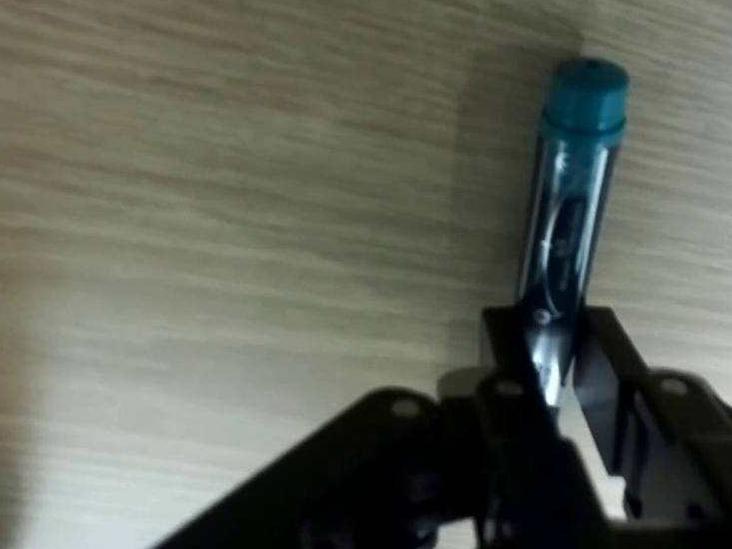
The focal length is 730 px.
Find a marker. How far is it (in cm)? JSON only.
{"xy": [582, 116], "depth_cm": 12.8}
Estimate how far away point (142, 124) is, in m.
0.133
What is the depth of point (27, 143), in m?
0.134
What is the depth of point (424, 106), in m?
0.137
